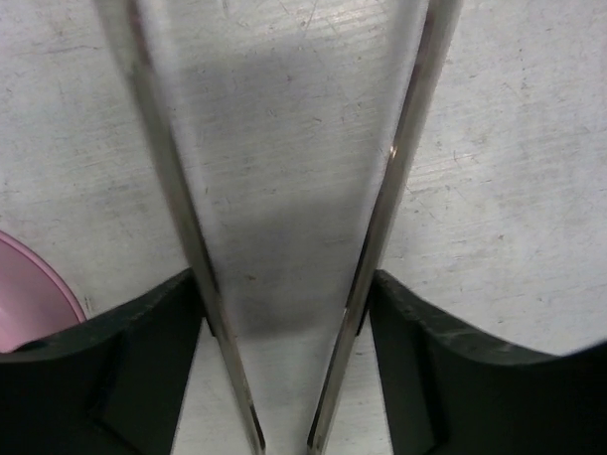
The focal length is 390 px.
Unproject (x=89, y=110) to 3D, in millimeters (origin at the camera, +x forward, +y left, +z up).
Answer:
(128, 71, 39)

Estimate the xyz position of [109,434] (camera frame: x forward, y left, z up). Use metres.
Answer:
(0.077, 0.039, -0.042)

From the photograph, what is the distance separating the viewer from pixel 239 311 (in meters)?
0.16

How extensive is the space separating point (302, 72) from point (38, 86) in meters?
0.09

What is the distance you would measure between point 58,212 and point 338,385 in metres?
0.14

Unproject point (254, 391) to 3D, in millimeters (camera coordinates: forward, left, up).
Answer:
(175, 22, -74)

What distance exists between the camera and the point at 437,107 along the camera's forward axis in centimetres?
13.1

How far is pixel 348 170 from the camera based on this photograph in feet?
0.45

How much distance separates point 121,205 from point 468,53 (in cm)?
12.9

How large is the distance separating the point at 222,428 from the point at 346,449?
0.203ft

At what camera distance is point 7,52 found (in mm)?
121

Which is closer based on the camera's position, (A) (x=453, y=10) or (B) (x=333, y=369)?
(A) (x=453, y=10)

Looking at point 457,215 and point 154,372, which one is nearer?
point 154,372

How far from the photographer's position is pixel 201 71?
0.409 ft

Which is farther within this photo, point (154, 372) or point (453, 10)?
point (453, 10)

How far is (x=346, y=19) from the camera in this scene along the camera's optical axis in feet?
0.39

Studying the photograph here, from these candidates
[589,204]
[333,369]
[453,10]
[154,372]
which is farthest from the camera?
[333,369]

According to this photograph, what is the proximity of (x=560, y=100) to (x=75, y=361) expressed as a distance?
0.510ft

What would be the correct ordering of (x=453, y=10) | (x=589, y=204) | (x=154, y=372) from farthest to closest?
(x=589, y=204), (x=453, y=10), (x=154, y=372)

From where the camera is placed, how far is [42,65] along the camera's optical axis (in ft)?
0.40

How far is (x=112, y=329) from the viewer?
0.282 ft

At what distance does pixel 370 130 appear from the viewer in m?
0.13

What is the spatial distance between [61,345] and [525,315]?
16.6 centimetres
